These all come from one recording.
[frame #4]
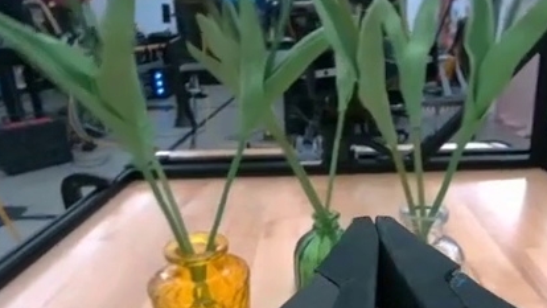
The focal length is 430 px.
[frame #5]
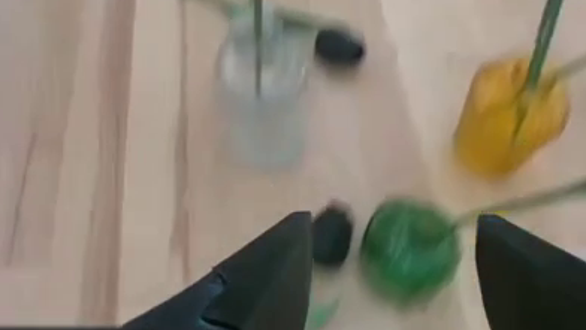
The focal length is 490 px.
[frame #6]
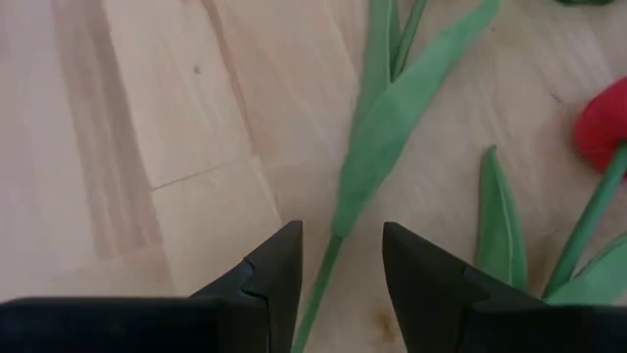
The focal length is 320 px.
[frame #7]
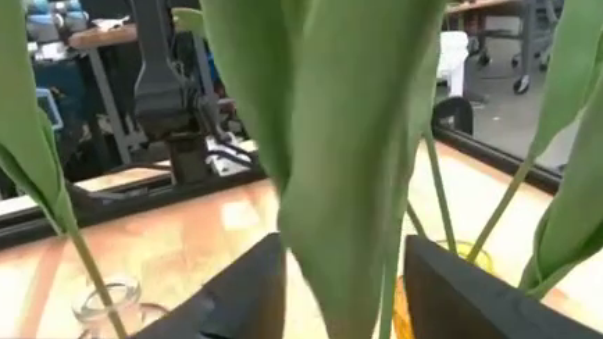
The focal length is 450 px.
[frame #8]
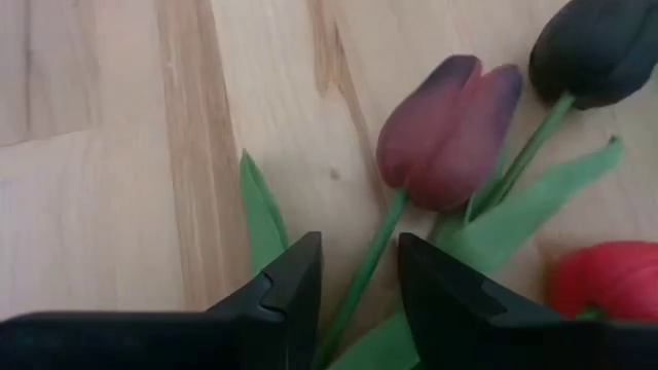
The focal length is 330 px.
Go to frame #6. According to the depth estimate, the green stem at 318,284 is 11.3 centimetres from the camera.
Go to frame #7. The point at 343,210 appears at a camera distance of 9.4 centimetres.
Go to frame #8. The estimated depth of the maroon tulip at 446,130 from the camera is 8.4 centimetres.
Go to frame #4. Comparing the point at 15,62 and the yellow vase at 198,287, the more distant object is the point at 15,62.
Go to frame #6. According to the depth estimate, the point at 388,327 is 11.1 centimetres from the camera.
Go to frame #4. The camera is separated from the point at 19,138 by 383.9 centimetres.
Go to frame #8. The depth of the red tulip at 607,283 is 8.6 centimetres.
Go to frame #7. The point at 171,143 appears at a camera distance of 60.6 centimetres.
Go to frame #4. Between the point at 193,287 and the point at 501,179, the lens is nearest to the point at 193,287.
